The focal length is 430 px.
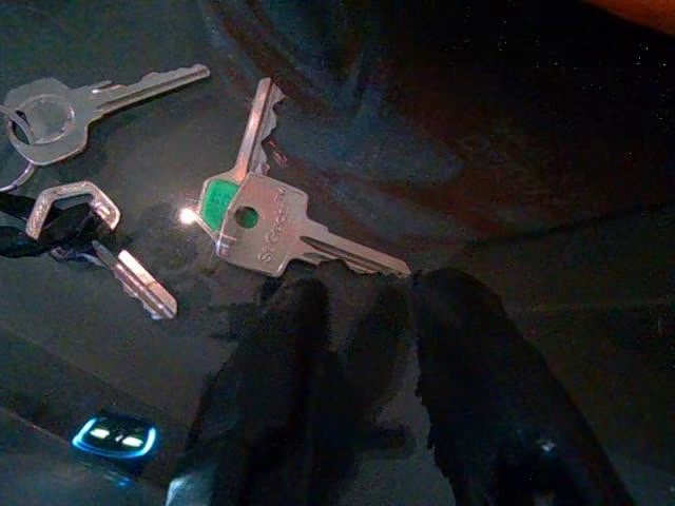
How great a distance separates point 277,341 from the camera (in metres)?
0.07

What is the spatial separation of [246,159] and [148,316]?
52 millimetres

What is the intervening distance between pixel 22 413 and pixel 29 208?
5.3 centimetres

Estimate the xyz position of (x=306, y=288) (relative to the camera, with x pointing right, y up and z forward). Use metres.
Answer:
(-0.008, -0.009, 0.105)

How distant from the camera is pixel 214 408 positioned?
0.06 metres

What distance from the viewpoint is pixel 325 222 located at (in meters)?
0.13

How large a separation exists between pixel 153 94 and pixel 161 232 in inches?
1.67

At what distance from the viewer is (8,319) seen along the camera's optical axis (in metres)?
0.11

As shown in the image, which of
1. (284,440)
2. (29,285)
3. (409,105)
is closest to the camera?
(284,440)

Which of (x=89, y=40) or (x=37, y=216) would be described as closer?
(x=37, y=216)

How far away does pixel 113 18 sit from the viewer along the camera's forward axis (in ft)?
0.43

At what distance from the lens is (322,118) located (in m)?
0.14

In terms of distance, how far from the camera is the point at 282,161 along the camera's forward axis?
5.41 inches

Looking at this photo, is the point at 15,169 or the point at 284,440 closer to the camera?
the point at 284,440

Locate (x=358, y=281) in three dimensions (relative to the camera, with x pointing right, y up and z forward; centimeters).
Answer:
(0.6, -0.9, 13.1)

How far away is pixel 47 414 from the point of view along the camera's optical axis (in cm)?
10.7

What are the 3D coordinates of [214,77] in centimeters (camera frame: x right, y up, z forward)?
(-3.9, 5.6, 13.2)

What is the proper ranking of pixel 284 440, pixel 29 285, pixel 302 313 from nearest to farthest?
pixel 284 440 → pixel 302 313 → pixel 29 285

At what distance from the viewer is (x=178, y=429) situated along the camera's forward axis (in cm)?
11.0

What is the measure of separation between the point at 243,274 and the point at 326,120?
0.06m

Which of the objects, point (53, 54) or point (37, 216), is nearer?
point (37, 216)

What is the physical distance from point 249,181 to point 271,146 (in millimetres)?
25
